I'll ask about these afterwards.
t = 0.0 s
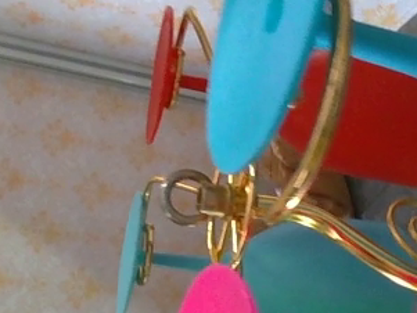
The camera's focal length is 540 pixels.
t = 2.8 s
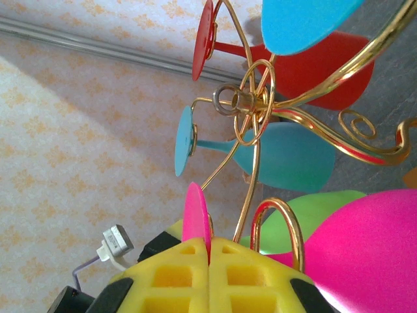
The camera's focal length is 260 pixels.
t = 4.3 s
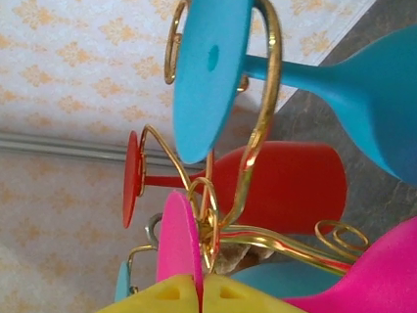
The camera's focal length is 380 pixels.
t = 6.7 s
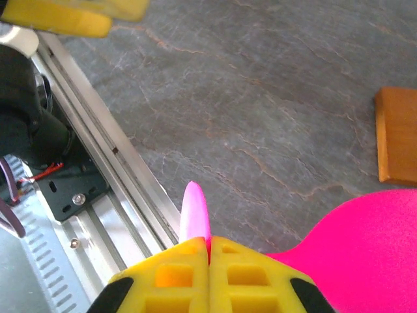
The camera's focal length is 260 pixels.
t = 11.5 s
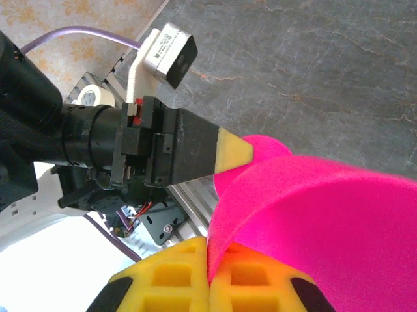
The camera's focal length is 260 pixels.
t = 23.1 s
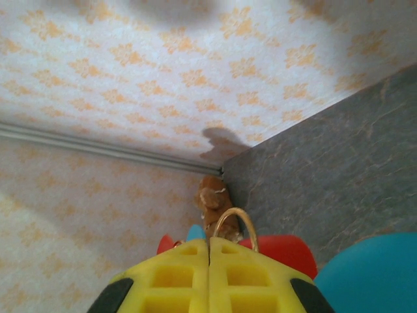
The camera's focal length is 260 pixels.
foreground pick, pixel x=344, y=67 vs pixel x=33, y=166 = Pixel x=344, y=67
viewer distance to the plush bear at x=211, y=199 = 0.69 m
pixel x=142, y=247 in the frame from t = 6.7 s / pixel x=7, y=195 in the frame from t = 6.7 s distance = 0.18 m
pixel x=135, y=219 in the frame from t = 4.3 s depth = 0.85 m
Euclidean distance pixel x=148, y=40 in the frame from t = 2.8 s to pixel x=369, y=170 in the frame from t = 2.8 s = 0.64 m
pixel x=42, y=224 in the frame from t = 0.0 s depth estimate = 0.80 m
